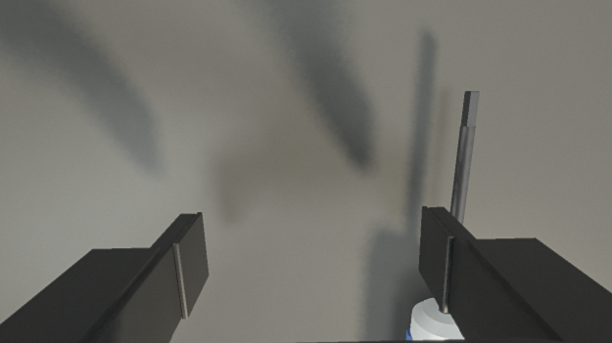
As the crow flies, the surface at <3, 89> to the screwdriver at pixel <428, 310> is 15.5 cm.
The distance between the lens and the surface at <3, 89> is 11.8 cm.
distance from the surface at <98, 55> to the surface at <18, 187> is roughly 5.4 cm
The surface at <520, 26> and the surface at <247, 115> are 8.7 cm apart.
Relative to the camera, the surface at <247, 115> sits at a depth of 12.0 cm.
